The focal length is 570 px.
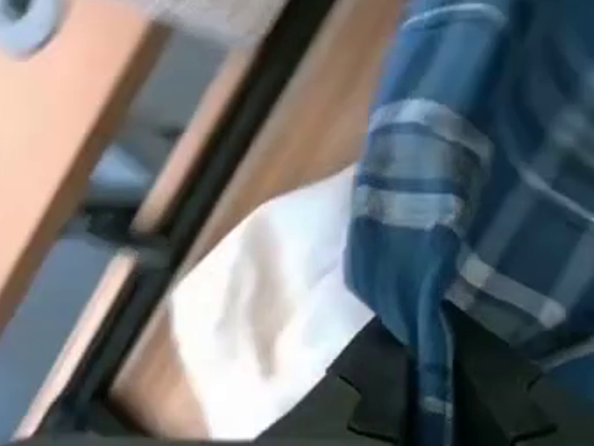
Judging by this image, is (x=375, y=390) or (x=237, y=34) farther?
(x=237, y=34)

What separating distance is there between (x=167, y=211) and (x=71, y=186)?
0.333 ft

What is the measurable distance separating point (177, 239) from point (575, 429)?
1.062 ft

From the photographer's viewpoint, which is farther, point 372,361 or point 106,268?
point 106,268

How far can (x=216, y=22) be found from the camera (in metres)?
0.297

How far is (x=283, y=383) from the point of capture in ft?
0.932

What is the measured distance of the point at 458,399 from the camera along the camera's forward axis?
3.00 inches

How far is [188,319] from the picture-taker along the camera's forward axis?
1.104 ft

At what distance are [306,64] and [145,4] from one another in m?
0.110

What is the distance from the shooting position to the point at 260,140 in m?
0.359

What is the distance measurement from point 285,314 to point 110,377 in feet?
0.566

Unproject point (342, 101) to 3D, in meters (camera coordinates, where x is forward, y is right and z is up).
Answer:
(0.336, 0.027, 0.071)

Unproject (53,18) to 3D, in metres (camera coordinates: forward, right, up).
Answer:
(0.417, -0.165, 0.140)

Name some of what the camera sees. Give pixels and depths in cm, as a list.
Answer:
- plaid shirt (411,289): 9.3 cm

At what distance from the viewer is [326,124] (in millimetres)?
341

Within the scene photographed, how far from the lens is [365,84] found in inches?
12.99

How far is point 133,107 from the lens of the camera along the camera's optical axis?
411 mm

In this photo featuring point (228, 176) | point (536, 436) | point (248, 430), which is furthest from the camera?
point (228, 176)
